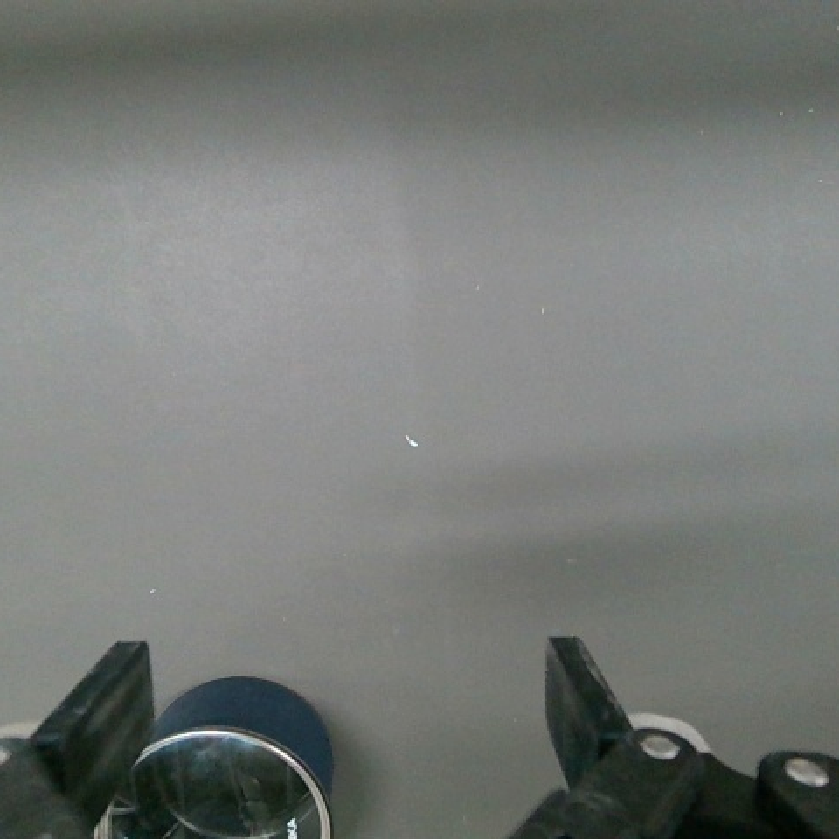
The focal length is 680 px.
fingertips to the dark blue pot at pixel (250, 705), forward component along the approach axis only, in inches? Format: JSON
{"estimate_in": 13.8}
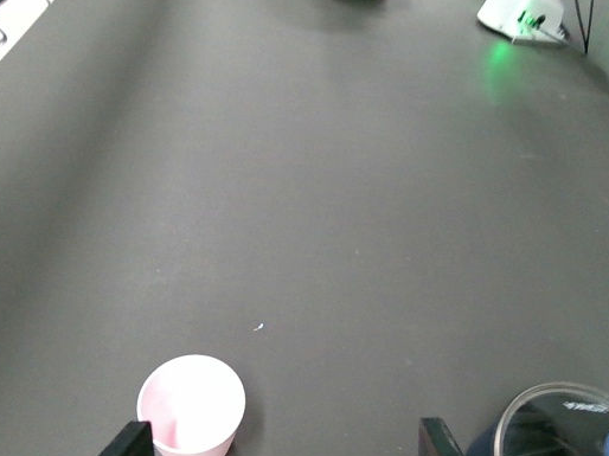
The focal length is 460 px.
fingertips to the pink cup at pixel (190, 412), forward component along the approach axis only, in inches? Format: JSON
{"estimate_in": 8.9}
